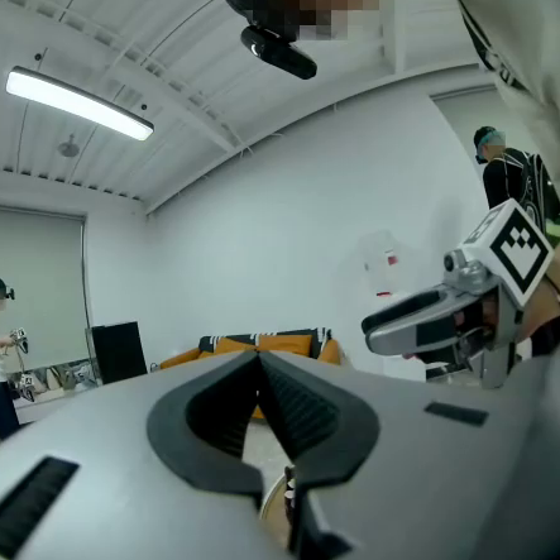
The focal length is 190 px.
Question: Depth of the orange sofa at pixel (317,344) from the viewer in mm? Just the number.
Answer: 1617

